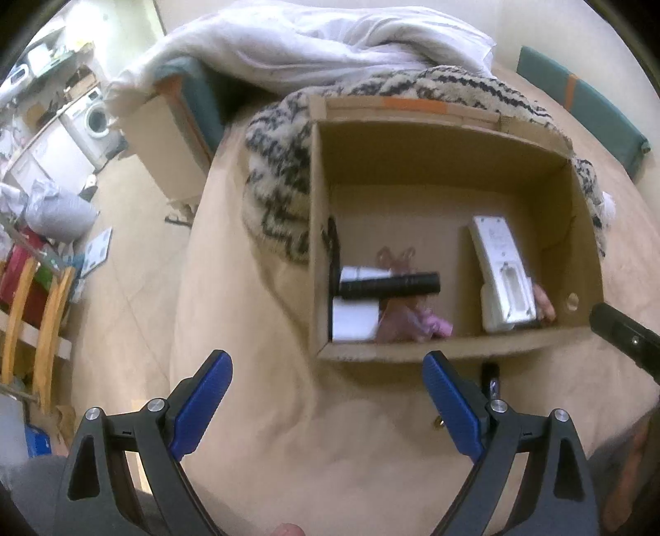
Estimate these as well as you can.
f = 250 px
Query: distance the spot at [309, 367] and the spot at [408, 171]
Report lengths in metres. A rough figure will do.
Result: 0.22
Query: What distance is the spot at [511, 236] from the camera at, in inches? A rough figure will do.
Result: 9
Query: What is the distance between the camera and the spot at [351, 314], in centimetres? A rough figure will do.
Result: 23
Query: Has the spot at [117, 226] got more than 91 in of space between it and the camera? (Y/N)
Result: N
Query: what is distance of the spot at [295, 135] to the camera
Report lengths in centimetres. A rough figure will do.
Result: 30
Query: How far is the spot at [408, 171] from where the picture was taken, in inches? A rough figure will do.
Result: 10
